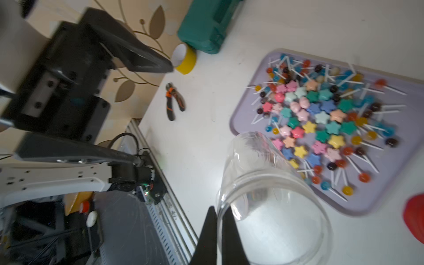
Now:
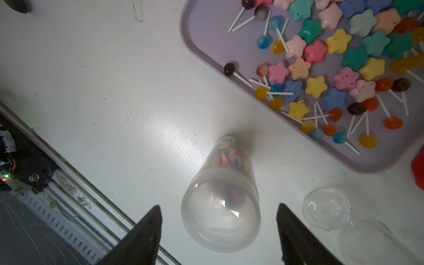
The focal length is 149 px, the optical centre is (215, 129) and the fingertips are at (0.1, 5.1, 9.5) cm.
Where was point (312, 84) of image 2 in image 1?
[297, 150]
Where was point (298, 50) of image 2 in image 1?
[287, 132]
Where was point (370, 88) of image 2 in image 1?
[335, 153]
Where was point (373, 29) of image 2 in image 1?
[329, 120]
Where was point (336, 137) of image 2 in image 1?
[322, 185]
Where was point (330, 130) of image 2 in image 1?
[316, 180]
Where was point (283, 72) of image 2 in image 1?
[279, 143]
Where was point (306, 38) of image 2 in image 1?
[291, 126]
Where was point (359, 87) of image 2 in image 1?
[328, 152]
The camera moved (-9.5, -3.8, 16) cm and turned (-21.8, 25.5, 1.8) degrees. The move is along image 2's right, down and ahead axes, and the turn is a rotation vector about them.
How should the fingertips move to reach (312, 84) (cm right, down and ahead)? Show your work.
In image 1: (297, 150)
Lens distortion: small
Without the rotation = (297, 150) rotated by (21.8, -25.5, -1.8) degrees = (224, 91)
Shift in x = 224 - 312 = -88 px
Pixels from centre = 224 - 215 = 9 px
Depth = (focal length · move right - pixels from centre · move ahead) / shift = (149 · (-9.5) - 9 · 16) / (-88) = (-1415.5 - 144) / (-88) = -1559.5 / (-88) = 17.7 cm
Right of the camera ≈ 11.5 cm
Down from the camera ≈ -5.0 cm
From the fingertips = (right, down, depth) - fingertips = (11.5, -5.0, 17.7) - (0.1, 5.1, 9.5) = (11.4, -10.1, 8.2) cm
Between the fingers? no
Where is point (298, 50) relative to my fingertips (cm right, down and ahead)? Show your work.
In image 1: (287, 132)
Lens distortion: small
Without the rotation = (287, 132) rotated by (21.8, -25.5, -1.8) degrees = (216, 74)
Shift in x = 216 - 298 = -82 px
Pixels from centre = 216 - 215 = 1 px
Depth = (focal length · move right - pixels from centre · move ahead) / shift = (149 · (-9.5) - 1 · 16) / (-82) = (-1415.5 - 16) / (-82) = -1431.5 / (-82) = 17.5 cm
Right of the camera ≈ 9.8 cm
Down from the camera ≈ -8.7 cm
From the fingertips = (right, down, depth) - fingertips = (9.8, -8.7, 17.5) - (0.1, 5.1, 9.5) = (9.7, -13.8, 8.0) cm
Between the fingers? no
